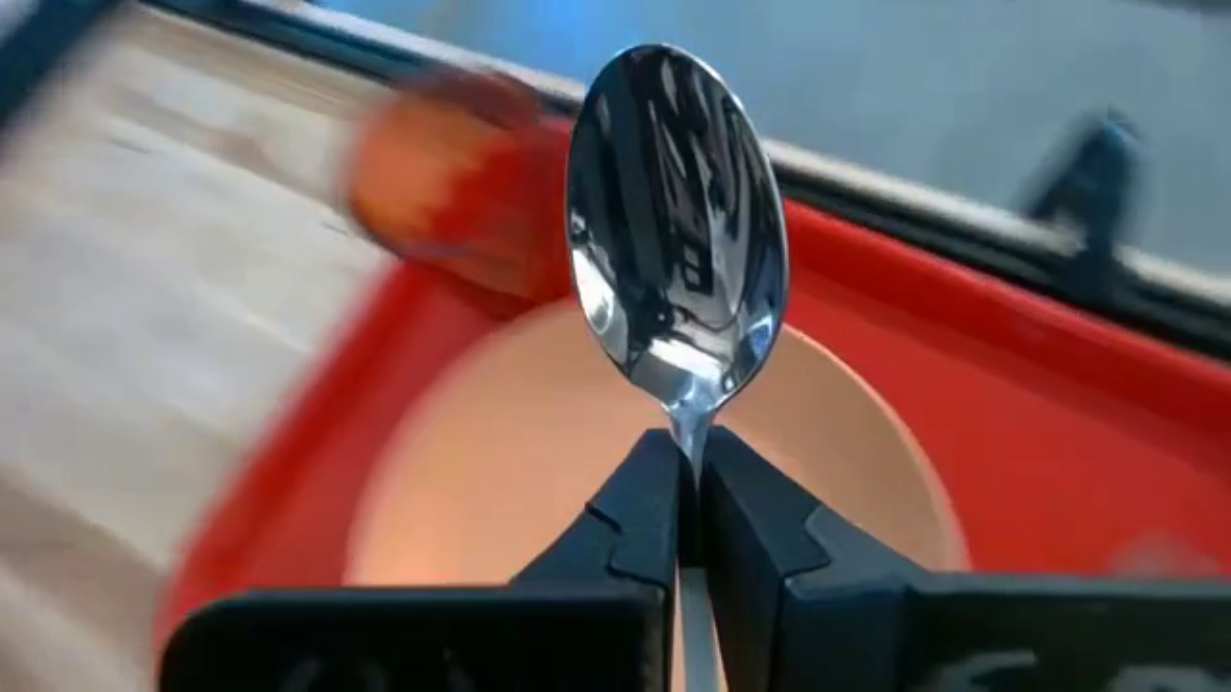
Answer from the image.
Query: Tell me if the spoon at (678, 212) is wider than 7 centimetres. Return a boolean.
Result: False
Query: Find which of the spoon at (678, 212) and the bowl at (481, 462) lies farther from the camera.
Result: The bowl
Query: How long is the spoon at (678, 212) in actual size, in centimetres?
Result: 7.3 centimetres
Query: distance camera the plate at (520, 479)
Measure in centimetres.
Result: 30.3 centimetres
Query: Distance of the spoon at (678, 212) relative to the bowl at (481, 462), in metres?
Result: 0.220 metres
